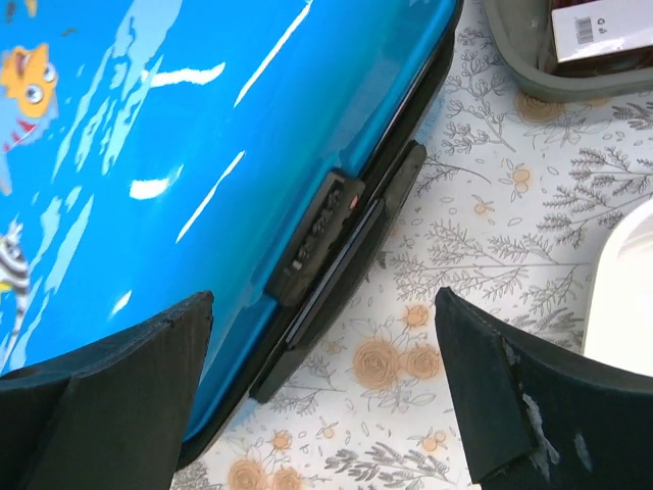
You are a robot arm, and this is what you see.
Tell me how far it is between the black lock at pixel [318, 235] and point [509, 92]. In centimetres, please. Format: JSON

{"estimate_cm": 24.0}

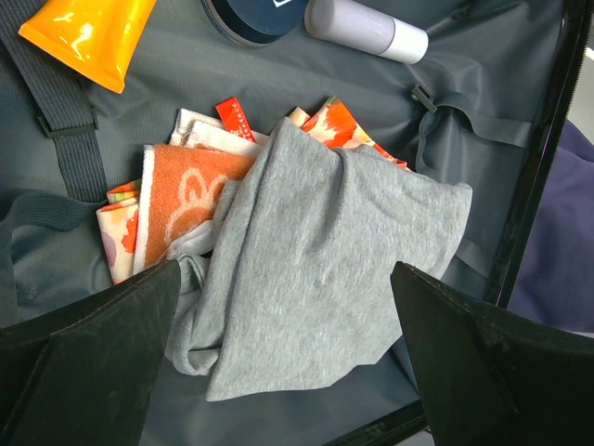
Tell me how far it is between point [357, 282] and the orange tube at pixel [88, 32]. In centimetres, please. Format: JSON

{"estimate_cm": 21.9}

